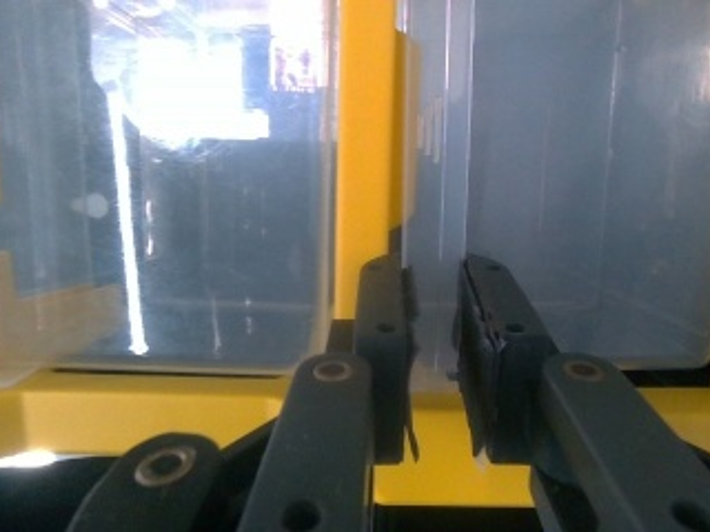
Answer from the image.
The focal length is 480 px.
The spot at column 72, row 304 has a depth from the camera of 12.9 centimetres.
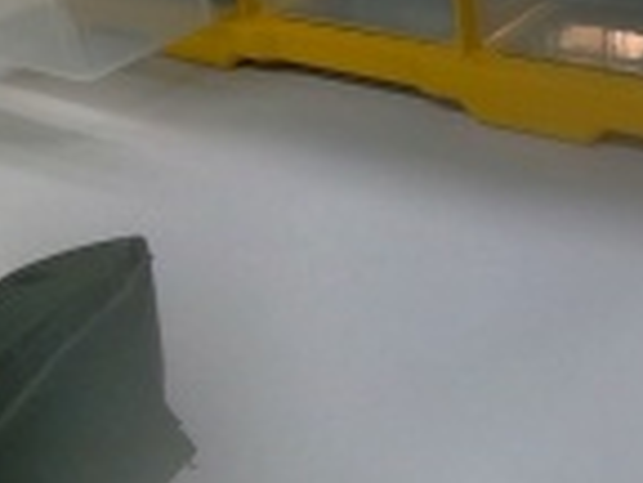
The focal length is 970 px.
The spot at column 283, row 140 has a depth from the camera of 39.2 centimetres.
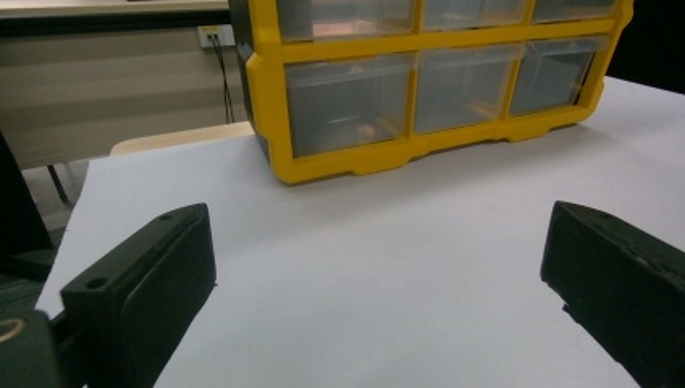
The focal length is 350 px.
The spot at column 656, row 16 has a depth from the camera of 87.3 centimetres.
